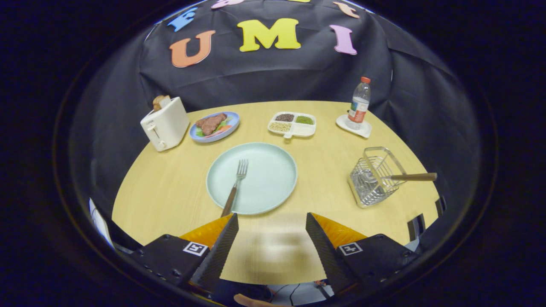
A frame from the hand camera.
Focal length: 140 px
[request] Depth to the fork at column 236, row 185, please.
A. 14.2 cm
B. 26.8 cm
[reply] B
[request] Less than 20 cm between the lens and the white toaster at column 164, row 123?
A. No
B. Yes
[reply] A
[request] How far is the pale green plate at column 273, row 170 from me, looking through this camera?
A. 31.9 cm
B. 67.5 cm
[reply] A
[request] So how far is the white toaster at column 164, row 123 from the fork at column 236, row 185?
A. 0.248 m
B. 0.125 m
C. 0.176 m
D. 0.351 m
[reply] D
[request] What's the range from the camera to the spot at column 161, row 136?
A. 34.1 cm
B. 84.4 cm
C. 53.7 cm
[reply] A
